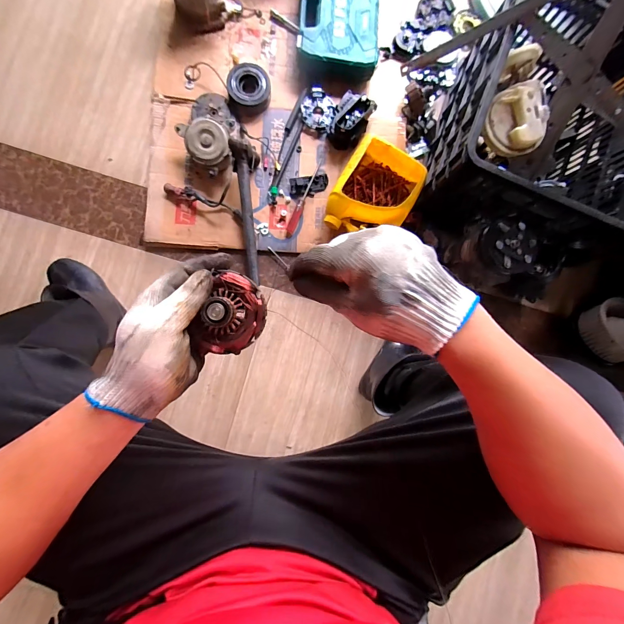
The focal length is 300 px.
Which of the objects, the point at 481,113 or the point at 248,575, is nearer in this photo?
the point at 248,575

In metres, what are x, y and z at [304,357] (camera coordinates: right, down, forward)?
(-0.019, 0.114, 0.766)

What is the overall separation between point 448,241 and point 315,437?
0.59m

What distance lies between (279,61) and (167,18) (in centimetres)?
31.5

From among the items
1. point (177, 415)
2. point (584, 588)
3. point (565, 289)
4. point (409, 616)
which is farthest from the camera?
point (565, 289)

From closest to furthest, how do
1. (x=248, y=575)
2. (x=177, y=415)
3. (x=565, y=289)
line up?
(x=248, y=575) < (x=177, y=415) < (x=565, y=289)

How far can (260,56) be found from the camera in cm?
80.5

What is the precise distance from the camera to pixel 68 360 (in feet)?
1.18

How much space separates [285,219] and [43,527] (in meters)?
0.68

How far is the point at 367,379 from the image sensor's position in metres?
0.71

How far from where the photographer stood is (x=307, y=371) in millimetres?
767

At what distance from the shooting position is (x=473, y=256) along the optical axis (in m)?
0.65

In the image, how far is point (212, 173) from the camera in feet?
2.36

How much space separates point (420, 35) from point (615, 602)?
1103 millimetres

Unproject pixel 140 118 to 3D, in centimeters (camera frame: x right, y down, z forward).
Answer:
(-43.0, -48.6, 76.4)

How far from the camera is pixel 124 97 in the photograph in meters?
0.77

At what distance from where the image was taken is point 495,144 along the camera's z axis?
0.57m

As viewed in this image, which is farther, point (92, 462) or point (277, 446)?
point (277, 446)

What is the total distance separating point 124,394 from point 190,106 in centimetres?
80.0

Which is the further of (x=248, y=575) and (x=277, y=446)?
(x=277, y=446)

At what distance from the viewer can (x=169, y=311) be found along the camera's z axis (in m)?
0.25

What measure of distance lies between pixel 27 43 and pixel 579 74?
1257mm

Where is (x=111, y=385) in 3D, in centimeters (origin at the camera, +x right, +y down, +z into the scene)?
(-15.8, 5.8, 24.0)
